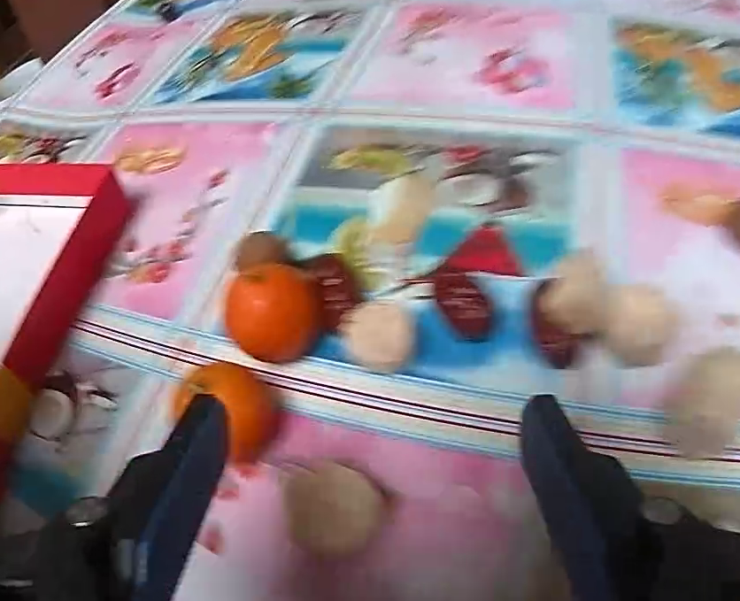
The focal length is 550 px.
Query: What's the z-distance of the spot at (232, 502) from the camera?
Result: about 6.4 inches
Query: What's the z-distance of the spot at (704, 137) from the camera?
Result: about 8.7 inches
Query: What's the z-distance of the spot at (64, 286) from the camera?
Result: about 8.3 inches
Query: What's the z-distance of the spot at (712, 19) from the camera?
Result: about 11.4 inches
Query: What's the z-distance of the spot at (596, 534) from the camera?
Result: about 2.8 inches
